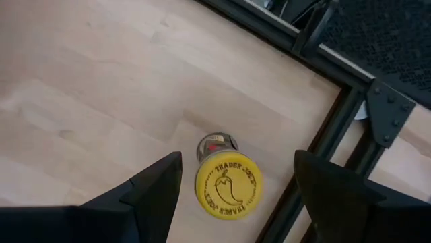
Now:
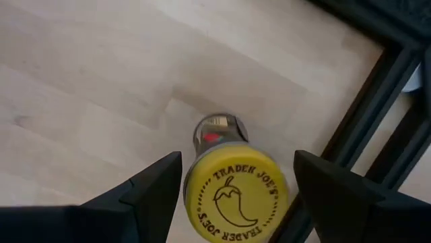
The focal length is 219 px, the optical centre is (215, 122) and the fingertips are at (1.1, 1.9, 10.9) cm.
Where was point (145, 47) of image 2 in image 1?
[163, 81]
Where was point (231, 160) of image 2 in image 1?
[226, 159]
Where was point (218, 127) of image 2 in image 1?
[217, 141]
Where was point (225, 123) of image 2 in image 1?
[222, 139]
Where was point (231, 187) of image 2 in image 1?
[226, 177]
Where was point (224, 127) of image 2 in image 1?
[221, 142]
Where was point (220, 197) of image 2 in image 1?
[219, 183]
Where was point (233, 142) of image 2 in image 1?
[227, 149]
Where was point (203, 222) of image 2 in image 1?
[207, 200]
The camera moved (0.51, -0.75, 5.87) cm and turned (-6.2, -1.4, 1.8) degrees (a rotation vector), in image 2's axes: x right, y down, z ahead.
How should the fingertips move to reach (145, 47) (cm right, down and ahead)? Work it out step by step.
In image 1: (163, 81)
Lens distortion: small
Corrected for the turn = (163, 81) rotated by (6.2, 1.4, -1.8) degrees = (166, 58)
Shift in x = 166 - 145 = 21 px
Pixels from centre = 166 - 215 = -49 px
Depth = (focal length * move right - pixels from centre * move ahead) / shift = (219 * 0.51 - (-49) * 5.87) / 21 = (111.69 - (-287.63)) / 21 = 399.32 / 21 = 19.0 cm
Right of the camera = (x - centre x) * depth / focal length = (145 - 215) * 19.0 / 219 = -6.1 cm
Down from the camera = (y - centre y) * depth / focal length = (47 - 122) * 19.0 / 219 = -6.5 cm
Offset = (right, down, depth) - fingertips = (-6.1, -6.5, 19.0) - (1.1, 1.9, 10.9) = (-7.2, -8.4, 8.1) cm
Between the fingers? no
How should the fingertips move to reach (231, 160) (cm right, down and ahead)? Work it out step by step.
In image 1: (226, 159)
Lens distortion: small
Corrected for the turn = (226, 159) rotated by (6.2, 1.4, -1.8) degrees = (232, 135)
Shift in y = 135 - 160 = -25 px
Pixels from centre = 135 - 122 = 13 px
Depth = (focal length * move down - pixels from centre * move ahead) / shift = (219 * (-0.75) - 13 * 5.87) / (-25) = (-164.25 - 76.31) / (-25) = -240.56 / (-25) = 9.6 cm
Right of the camera = (x - centre x) * depth / focal length = (231 - 215) * 9.6 / 219 = 0.7 cm
Down from the camera = (y - centre y) * depth / focal length = (160 - 122) * 9.6 / 219 = 1.7 cm
Offset = (right, down, depth) - fingertips = (0.7, 1.7, 9.6) - (1.1, 1.9, 10.9) = (-0.4, -0.2, -1.3) cm
Between the fingers? yes
